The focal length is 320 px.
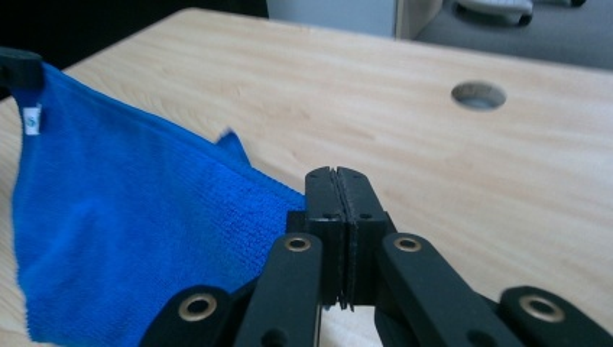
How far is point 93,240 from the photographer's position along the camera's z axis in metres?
0.234

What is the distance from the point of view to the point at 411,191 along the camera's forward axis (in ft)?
0.793

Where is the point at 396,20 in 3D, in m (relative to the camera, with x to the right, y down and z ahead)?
(0.411, -0.686, 1.410)

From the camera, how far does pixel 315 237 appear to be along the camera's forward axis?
7.4 cm

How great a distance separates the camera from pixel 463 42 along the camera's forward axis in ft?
4.946

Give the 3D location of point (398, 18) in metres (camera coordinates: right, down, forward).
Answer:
(0.415, -0.696, 1.403)

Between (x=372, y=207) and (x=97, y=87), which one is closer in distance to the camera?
(x=372, y=207)

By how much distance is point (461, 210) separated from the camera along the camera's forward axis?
8.82 inches

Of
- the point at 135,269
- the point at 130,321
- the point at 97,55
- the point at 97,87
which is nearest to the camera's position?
the point at 130,321

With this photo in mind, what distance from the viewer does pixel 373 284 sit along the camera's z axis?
0.256 ft

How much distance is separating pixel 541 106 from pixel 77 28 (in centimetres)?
142.7

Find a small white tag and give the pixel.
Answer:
(32, 120)

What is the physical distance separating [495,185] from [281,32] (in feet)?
1.221

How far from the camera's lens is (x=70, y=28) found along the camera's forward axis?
111.1cm

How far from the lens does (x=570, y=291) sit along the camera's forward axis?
7.04 inches

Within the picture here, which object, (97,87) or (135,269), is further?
(97,87)

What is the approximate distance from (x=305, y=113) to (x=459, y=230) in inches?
7.26

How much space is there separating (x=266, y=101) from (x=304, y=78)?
58mm
